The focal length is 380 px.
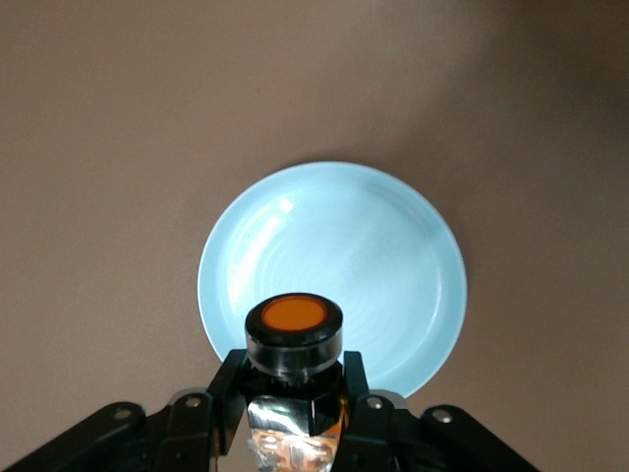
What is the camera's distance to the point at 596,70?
9.56 inches

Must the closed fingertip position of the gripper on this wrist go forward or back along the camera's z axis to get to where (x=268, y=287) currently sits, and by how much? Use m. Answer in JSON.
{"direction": "forward", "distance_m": 0.113}

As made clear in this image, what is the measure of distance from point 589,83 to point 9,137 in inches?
15.87

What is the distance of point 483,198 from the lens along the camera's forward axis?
0.26 meters

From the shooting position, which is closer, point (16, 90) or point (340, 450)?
point (340, 450)

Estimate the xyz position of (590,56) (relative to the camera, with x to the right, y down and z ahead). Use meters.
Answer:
(0.174, -0.117, 0.241)

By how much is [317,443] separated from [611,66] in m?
0.28

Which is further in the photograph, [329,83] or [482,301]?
[482,301]

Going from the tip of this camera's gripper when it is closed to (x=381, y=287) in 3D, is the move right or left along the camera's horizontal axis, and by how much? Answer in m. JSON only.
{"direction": "right", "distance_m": 0.056}

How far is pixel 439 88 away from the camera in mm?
251

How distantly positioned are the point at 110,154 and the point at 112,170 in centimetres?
1.1

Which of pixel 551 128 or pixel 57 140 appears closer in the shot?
pixel 551 128

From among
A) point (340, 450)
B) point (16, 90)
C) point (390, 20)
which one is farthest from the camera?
point (16, 90)

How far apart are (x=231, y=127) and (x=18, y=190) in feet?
0.56

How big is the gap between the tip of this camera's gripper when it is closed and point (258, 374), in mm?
32

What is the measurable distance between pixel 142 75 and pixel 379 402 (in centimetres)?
26.0

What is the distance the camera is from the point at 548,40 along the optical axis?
0.24 meters

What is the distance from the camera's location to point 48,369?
1.025 ft

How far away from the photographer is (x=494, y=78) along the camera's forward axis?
0.813 feet

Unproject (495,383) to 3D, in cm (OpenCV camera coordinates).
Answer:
(13.7, 11.1, 29.1)

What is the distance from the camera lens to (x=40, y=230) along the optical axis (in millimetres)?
289

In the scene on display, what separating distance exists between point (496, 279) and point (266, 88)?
0.21 meters

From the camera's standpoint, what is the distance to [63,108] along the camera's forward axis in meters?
0.27

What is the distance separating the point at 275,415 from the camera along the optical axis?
13.2cm

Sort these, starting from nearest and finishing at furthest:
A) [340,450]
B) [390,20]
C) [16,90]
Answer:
[340,450], [390,20], [16,90]

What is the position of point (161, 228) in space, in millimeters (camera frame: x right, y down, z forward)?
(-116, -9, 282)

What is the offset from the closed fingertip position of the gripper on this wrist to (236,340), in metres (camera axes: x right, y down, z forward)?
(-0.051, 0.013, 0.121)
